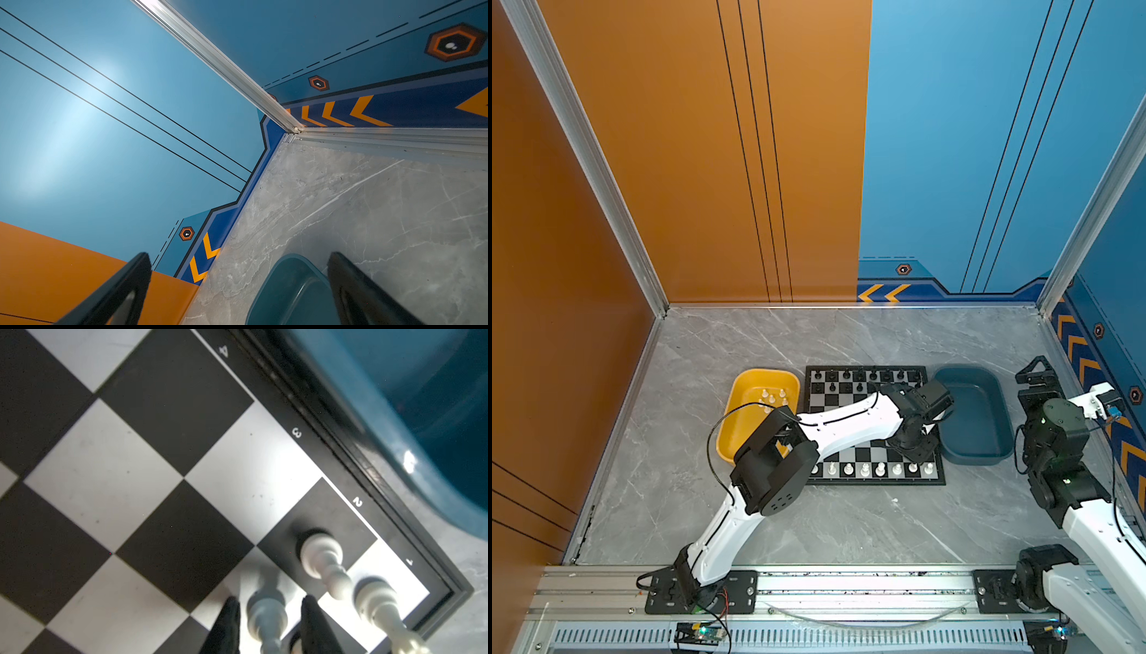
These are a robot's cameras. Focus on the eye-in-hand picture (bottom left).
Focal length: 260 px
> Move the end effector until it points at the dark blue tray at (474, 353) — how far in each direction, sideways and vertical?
Right: 8.9 cm and up: 7.6 cm
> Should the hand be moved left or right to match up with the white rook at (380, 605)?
Right
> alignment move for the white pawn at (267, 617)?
Left: 0.1 cm and down: 0.4 cm
